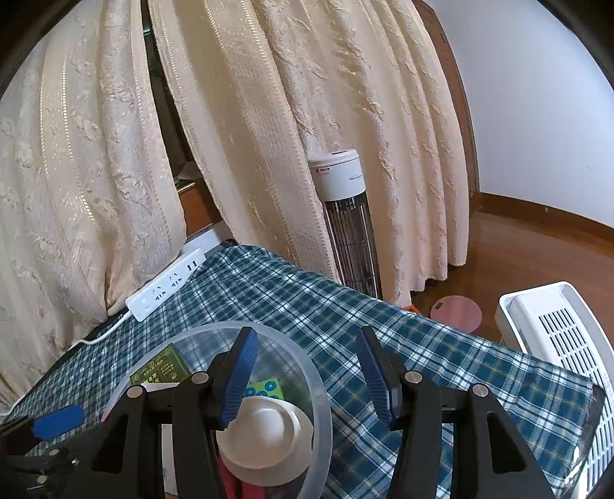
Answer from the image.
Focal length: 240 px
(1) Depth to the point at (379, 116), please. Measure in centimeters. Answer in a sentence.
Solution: The z-distance from the camera to the point at (379, 116) is 56.0 centimeters.
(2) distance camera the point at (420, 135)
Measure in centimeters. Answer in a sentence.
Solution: The z-distance from the camera to the point at (420, 135) is 78.7 centimeters.
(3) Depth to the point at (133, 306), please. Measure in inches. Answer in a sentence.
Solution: The point at (133, 306) lies at roughly 13.0 inches from the camera.
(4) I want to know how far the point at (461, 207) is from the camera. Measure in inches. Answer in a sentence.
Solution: Measured from the camera, the point at (461, 207) is 40.3 inches away.
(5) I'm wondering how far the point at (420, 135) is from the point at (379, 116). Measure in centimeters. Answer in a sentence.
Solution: Measured point to point, the point at (379, 116) and the point at (420, 135) are 35.9 centimeters apart.
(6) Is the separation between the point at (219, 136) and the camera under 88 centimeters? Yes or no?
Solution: Yes
